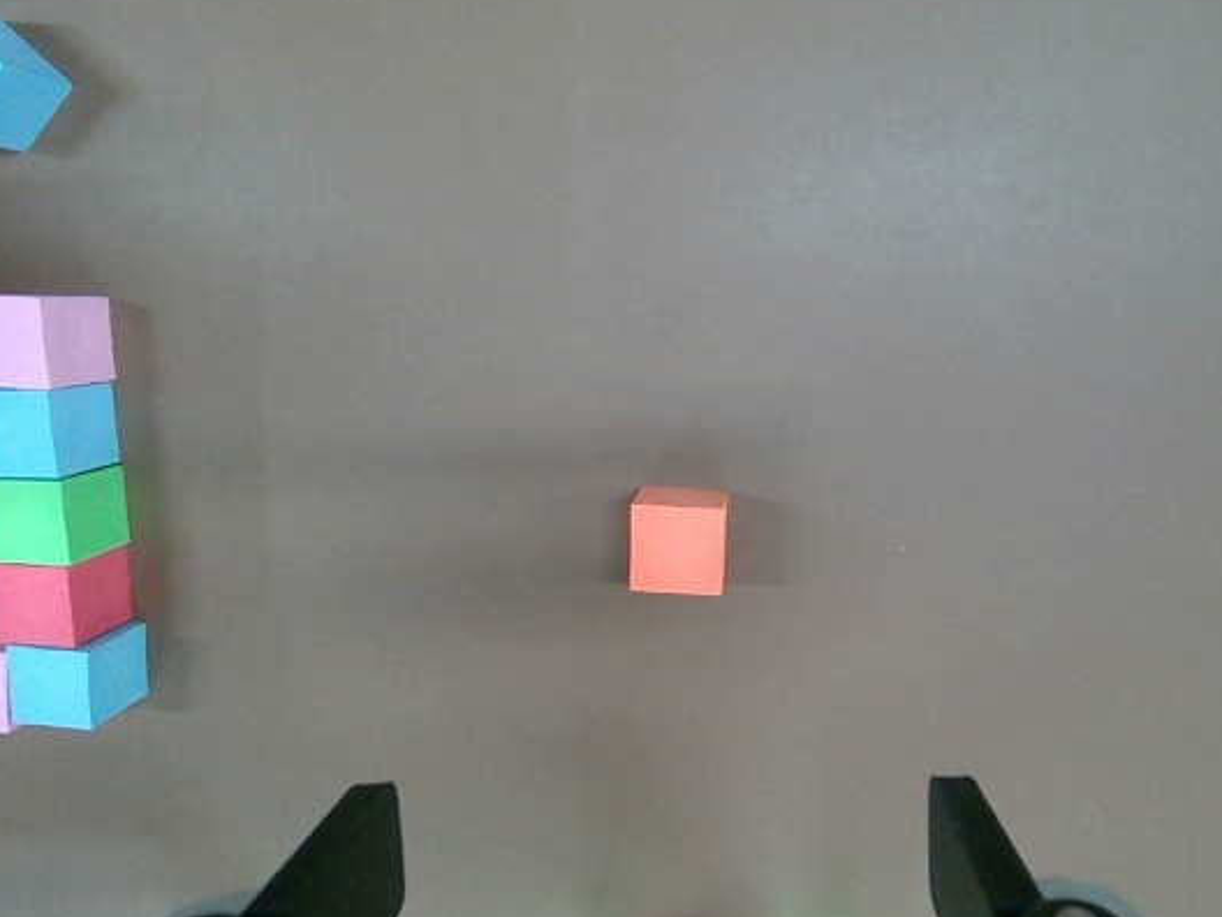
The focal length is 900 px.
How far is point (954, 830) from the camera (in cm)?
13.3
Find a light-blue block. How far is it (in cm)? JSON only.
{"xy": [21, 89], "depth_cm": 57.7}
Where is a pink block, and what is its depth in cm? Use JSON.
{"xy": [38, 339], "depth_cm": 58.1}
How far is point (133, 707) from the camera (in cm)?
70.0
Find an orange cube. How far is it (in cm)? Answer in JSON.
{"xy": [676, 522], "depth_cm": 58.9}
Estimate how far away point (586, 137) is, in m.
0.601
